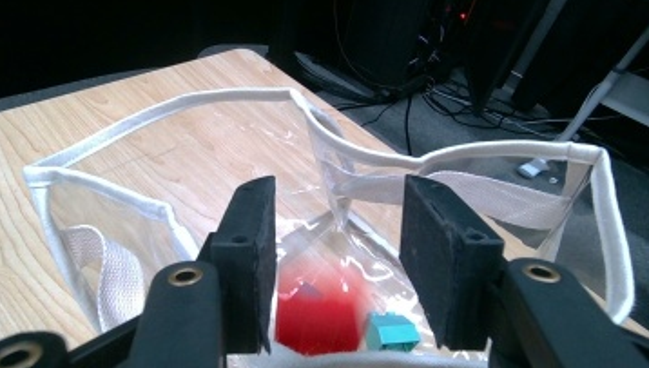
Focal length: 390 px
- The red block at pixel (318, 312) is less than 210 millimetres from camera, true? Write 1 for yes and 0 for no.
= 0
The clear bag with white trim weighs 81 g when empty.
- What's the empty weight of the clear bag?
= The clear bag weighs 81 g when empty.
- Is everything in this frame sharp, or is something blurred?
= The red object between the jaws is blurred, while most of the rest is fairly sharp.
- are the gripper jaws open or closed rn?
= Open
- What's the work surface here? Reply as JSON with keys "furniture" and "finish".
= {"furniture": "table", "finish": "light wood grain"}
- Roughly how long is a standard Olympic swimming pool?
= 50 metres
